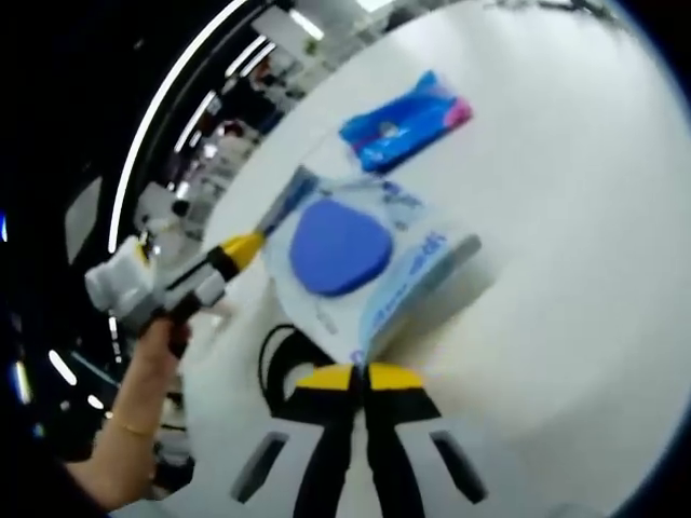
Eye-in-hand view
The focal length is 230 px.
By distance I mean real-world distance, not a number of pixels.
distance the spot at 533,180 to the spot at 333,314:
17 cm.
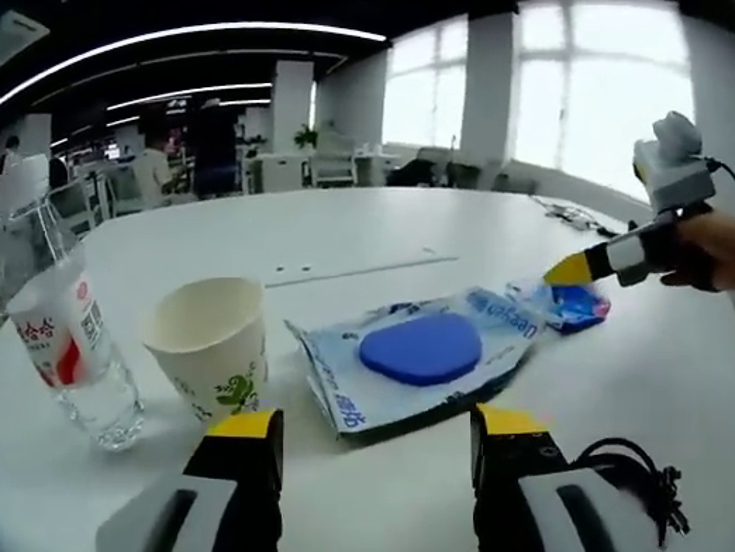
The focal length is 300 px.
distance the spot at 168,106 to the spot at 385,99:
310 cm.
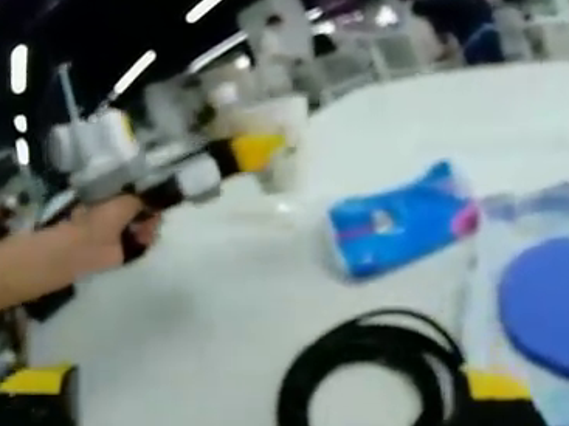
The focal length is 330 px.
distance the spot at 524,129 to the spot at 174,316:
50 cm.
